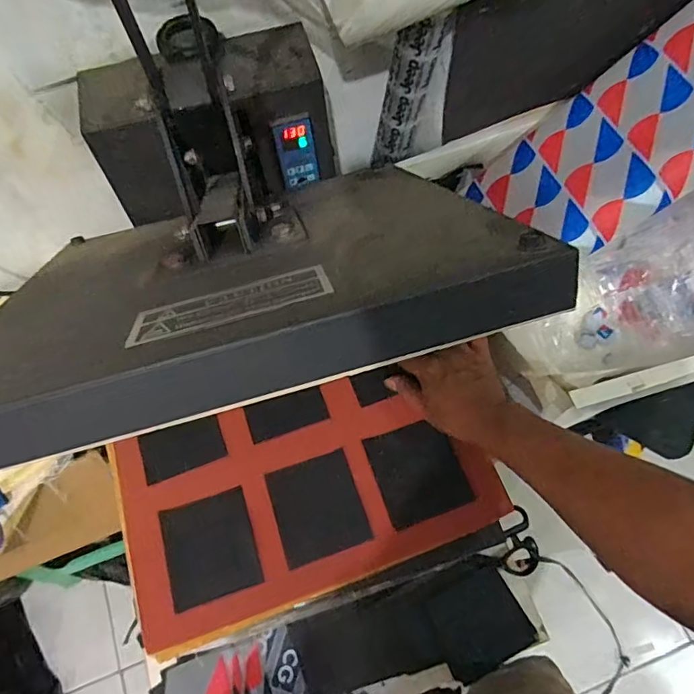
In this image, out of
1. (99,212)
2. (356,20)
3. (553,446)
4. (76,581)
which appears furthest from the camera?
(76,581)

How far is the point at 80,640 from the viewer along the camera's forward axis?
1.168m

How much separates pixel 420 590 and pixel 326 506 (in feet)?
0.623

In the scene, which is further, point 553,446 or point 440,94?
point 440,94

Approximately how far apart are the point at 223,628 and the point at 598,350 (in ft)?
1.875

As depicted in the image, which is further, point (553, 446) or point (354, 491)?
point (354, 491)

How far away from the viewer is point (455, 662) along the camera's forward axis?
1.952 feet

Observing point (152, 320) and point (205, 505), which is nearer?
point (152, 320)

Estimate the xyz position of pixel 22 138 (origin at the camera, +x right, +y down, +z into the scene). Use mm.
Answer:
(-401, -258, 632)

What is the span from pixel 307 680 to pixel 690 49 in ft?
2.756

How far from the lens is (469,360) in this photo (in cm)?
50.9

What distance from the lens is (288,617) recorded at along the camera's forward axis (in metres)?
0.514

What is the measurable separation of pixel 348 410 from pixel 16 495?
459mm

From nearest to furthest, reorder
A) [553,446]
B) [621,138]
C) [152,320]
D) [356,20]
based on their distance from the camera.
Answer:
[152,320]
[553,446]
[356,20]
[621,138]

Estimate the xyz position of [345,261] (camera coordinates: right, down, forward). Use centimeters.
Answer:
(-0.1, -5.5, 33.0)

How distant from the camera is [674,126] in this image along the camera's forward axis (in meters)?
0.576

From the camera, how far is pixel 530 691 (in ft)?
2.344

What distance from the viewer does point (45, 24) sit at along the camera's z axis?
549 millimetres

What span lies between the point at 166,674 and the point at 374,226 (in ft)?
1.880

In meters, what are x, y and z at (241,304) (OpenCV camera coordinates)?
(-0.063, -0.026, 0.307)

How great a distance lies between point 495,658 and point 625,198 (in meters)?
0.561

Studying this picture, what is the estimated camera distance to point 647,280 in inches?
26.97

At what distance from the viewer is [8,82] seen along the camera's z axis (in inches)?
22.64
